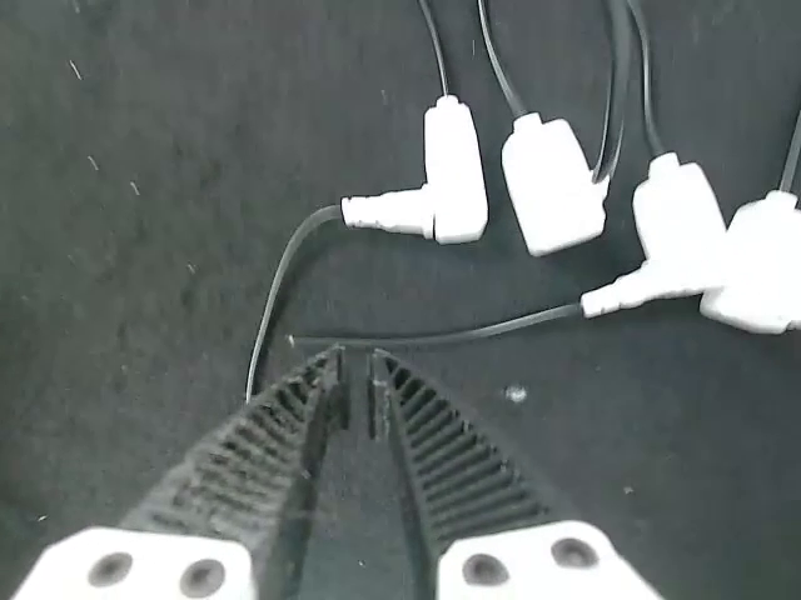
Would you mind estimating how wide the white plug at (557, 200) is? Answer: approx. 0.033 m
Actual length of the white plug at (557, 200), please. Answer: approx. 0.059 m
